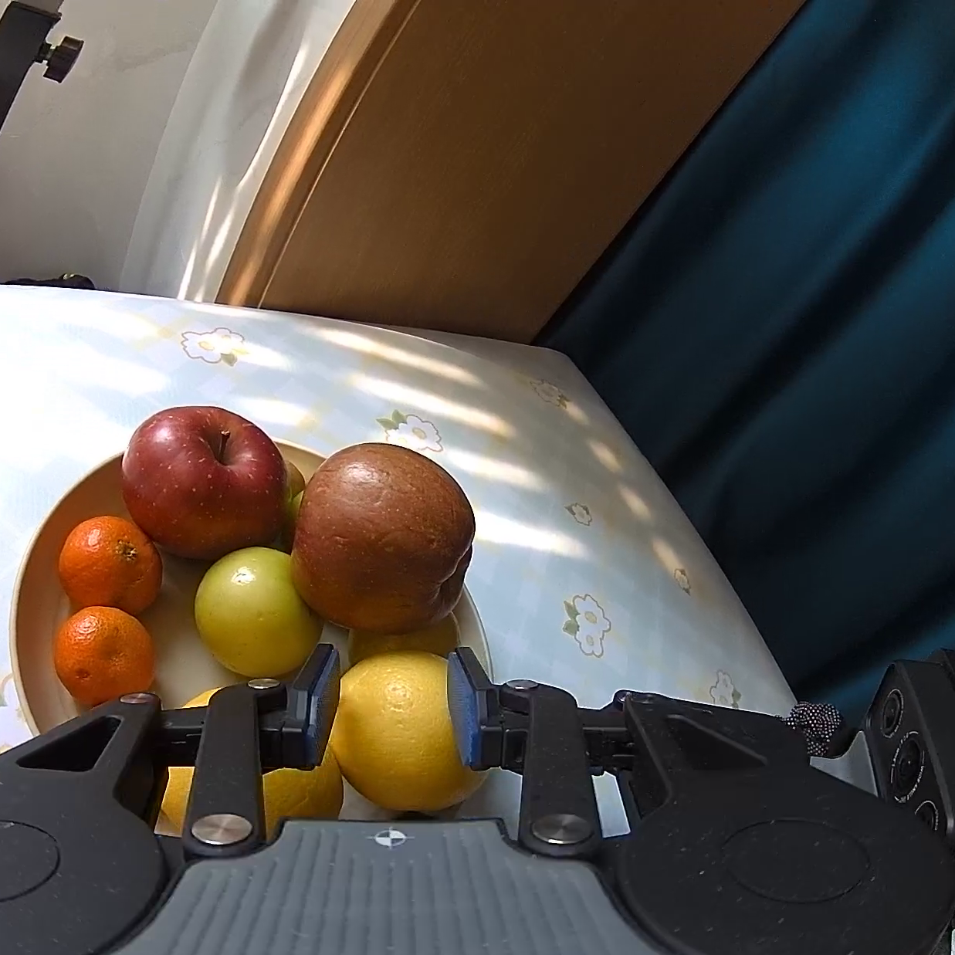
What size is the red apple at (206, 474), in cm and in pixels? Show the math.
Actual span ≈ 5.9 cm
Edges: (196, 559), (215, 406)
Span in the image = √((215 − 196)² + (559 − 406)²) = 154 px
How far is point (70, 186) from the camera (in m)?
0.719
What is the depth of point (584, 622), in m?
0.342
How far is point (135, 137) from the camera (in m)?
0.706
